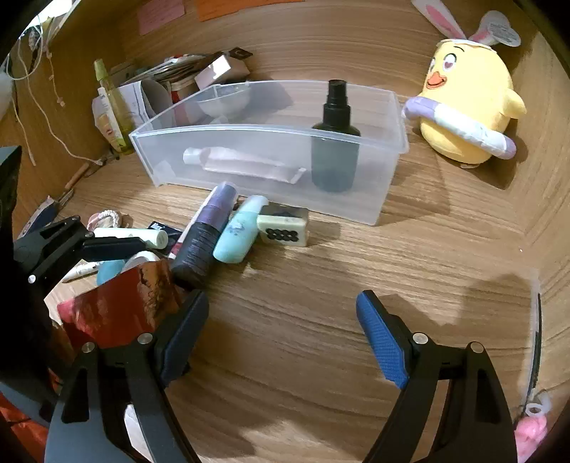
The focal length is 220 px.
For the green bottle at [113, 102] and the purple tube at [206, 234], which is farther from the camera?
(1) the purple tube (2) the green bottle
(2)

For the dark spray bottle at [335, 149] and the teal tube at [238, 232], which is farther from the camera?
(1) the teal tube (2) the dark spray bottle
(1)

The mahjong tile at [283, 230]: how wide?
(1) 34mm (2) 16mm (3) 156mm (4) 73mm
(1)

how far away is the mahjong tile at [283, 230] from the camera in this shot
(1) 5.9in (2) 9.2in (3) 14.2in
(1)

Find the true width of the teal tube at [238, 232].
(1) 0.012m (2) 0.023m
(2)

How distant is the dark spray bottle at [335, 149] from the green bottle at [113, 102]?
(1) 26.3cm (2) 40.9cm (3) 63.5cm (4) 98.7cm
(2)

